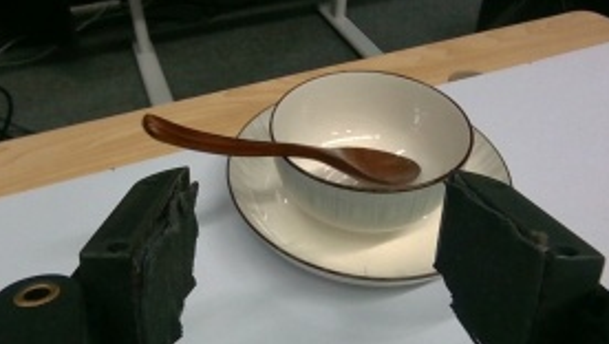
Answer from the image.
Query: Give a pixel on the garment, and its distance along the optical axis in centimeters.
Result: not found
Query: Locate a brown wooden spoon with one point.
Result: (270, 148)
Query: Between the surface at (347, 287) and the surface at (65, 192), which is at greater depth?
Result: surface at (65, 192)
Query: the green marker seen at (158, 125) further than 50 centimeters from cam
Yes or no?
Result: not in this picture
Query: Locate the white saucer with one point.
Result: (292, 232)
